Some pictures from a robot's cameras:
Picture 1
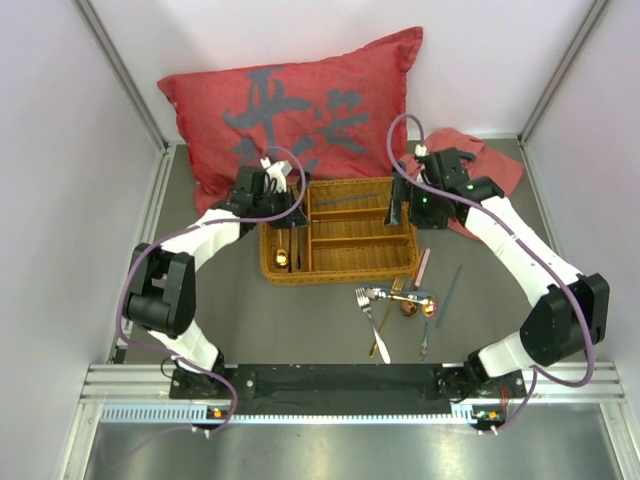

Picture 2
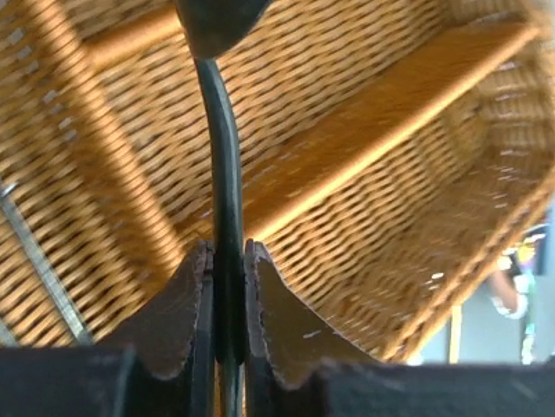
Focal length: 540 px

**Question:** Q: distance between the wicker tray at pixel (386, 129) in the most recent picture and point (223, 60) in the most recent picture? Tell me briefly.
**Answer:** It's about 8.2cm.

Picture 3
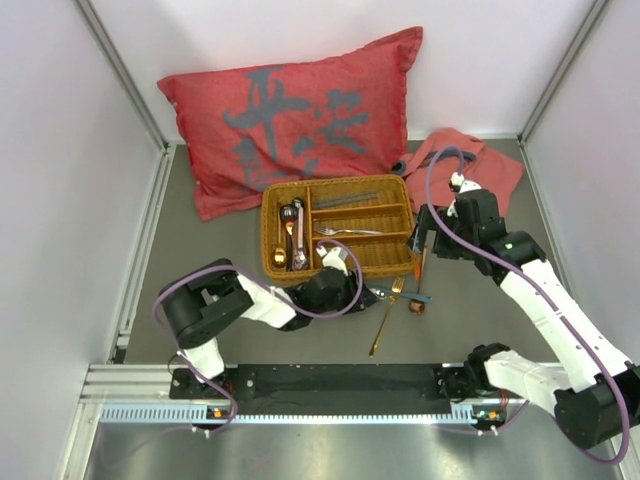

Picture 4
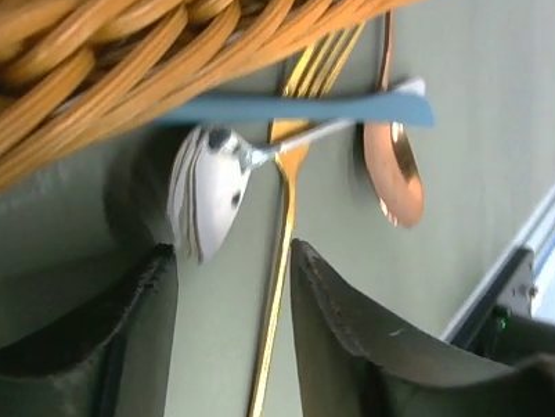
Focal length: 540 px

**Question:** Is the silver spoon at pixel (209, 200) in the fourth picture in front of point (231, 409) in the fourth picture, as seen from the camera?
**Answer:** Yes

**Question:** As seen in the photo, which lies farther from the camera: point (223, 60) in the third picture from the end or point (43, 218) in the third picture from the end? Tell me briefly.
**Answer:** I'd go with point (223, 60) in the third picture from the end.

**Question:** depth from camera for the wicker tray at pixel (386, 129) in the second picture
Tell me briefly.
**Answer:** Roughly 25.3cm from the viewpoint.

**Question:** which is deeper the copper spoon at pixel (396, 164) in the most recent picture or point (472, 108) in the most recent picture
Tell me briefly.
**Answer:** Point (472, 108) in the most recent picture lies farther out.

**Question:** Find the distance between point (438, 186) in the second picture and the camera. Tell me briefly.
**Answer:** The depth is 36.3cm.

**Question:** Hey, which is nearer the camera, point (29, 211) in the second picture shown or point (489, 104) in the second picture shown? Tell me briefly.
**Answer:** Point (29, 211) in the second picture shown is in front.

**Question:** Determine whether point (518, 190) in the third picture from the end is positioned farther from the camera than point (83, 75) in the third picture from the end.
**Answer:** Yes

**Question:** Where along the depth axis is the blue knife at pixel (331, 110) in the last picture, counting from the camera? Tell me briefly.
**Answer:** 19.5cm from the camera.

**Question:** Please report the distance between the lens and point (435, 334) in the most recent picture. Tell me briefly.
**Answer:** Approximately 33.4cm.

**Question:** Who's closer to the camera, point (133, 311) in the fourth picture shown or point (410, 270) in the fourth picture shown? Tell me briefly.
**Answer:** Point (133, 311) in the fourth picture shown is in front.

